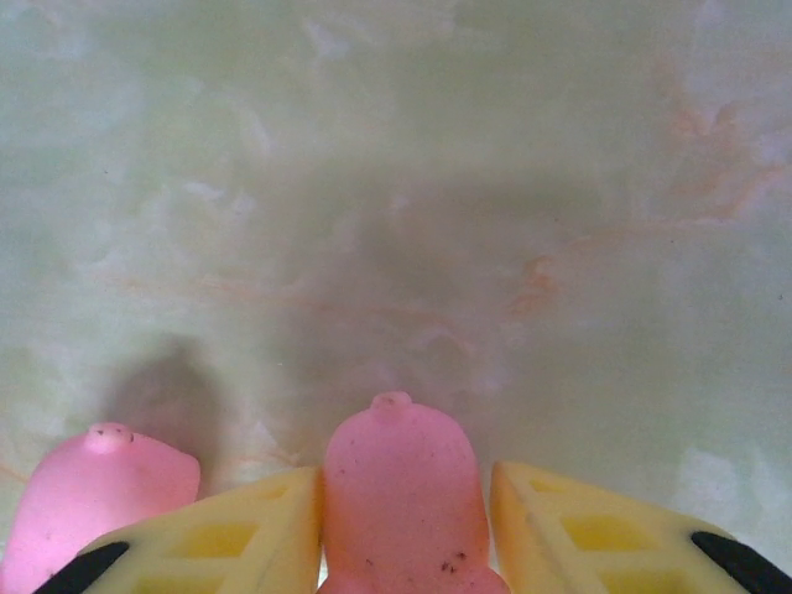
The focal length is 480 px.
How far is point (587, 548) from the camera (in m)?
0.071
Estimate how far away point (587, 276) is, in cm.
10.6
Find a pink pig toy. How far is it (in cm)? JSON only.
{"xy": [405, 516], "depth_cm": 7.9}
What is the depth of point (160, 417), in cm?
10.8
